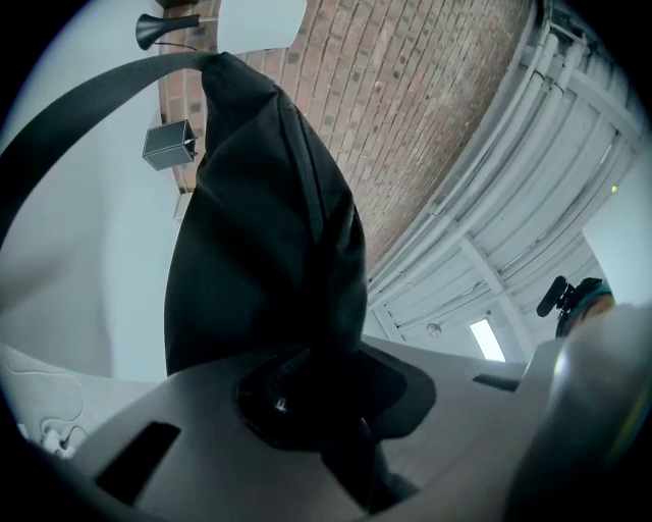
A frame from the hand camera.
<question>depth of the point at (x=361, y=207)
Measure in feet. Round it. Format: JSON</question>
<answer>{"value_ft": 3}</answer>
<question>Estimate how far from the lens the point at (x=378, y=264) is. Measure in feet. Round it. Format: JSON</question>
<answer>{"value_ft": 7}</answer>
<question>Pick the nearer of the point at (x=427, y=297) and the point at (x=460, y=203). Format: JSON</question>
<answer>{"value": "point at (x=460, y=203)"}</answer>
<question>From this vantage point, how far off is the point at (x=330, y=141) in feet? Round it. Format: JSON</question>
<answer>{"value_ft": 2}</answer>
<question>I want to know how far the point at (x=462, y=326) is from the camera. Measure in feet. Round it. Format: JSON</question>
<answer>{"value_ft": 5}</answer>
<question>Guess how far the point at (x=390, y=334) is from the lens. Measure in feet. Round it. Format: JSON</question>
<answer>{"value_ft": 8}</answer>
